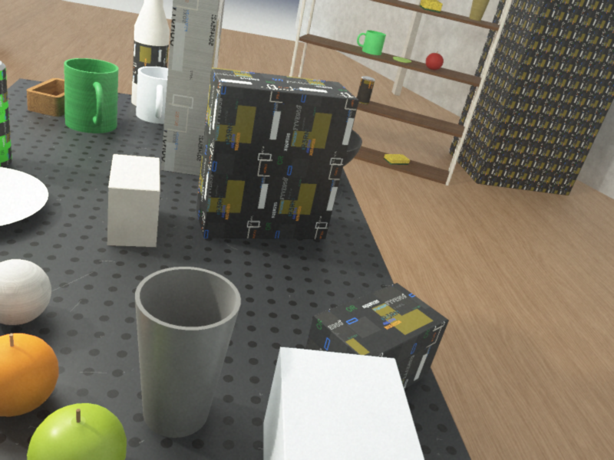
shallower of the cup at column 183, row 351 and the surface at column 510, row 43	the cup at column 183, row 351
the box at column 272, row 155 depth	64.6 centimeters
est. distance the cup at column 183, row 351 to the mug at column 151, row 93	68.4 centimeters
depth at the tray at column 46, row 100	90.5 centimeters
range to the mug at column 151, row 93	95.1 centimeters
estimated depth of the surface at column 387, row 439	35.4 centimeters
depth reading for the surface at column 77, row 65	89.2 centimeters
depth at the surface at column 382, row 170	268.4 centimeters
